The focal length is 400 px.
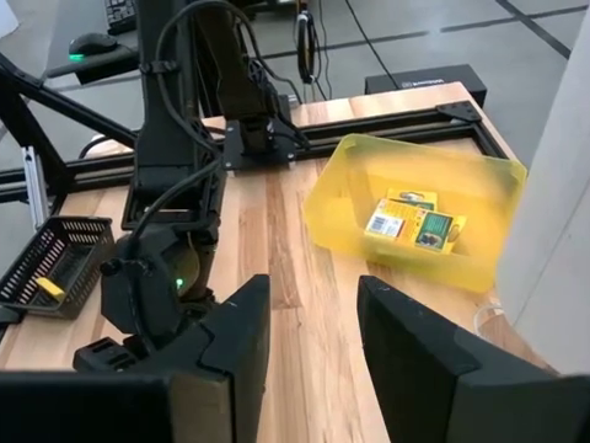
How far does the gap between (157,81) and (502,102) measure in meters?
2.267

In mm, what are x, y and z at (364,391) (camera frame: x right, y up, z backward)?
(73, -181, -425)

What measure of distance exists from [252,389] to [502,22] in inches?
133.30

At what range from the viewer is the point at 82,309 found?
52.9 centimetres

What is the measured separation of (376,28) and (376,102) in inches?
97.89

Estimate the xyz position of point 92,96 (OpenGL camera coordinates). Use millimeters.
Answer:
(-1325, 816, -2528)

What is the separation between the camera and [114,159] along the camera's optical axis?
72.4 cm

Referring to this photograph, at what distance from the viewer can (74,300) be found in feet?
1.698

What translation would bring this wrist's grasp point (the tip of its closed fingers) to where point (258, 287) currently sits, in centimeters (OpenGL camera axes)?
(-1.4, 0.3, 1.4)

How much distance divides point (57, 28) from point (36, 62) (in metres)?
2.182

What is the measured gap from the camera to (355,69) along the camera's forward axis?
256.2cm

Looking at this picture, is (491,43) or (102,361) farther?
(491,43)

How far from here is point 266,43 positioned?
2.788 m

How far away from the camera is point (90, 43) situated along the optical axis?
0.951 meters

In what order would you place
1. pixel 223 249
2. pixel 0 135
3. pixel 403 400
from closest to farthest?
pixel 403 400
pixel 223 249
pixel 0 135

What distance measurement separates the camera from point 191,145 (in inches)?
13.29

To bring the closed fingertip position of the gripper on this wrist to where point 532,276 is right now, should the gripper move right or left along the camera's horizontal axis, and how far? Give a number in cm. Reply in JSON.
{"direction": "right", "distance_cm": 14.0}

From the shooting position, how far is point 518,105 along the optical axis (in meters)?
2.136

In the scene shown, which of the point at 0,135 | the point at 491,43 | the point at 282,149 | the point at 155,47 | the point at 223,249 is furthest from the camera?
the point at 491,43

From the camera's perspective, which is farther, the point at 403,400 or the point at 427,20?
the point at 427,20

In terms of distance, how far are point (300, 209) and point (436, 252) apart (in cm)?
22.0

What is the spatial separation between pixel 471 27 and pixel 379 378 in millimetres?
3261

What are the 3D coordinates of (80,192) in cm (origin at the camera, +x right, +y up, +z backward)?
(-38.9, 5.2, -70.0)

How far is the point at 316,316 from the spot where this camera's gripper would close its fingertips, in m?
0.395

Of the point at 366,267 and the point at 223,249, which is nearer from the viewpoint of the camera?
the point at 366,267

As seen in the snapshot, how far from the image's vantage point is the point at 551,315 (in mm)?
240

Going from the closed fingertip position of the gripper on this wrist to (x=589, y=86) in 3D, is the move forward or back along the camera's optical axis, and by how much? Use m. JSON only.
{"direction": "forward", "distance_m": 0.069}
